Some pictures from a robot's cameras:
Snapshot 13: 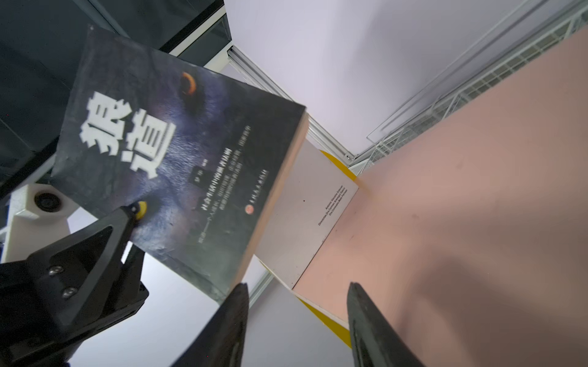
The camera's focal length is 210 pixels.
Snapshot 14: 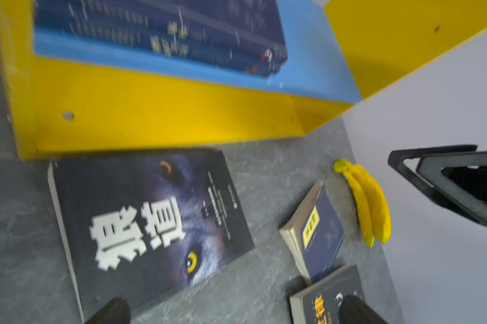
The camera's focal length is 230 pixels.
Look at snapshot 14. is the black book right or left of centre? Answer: left
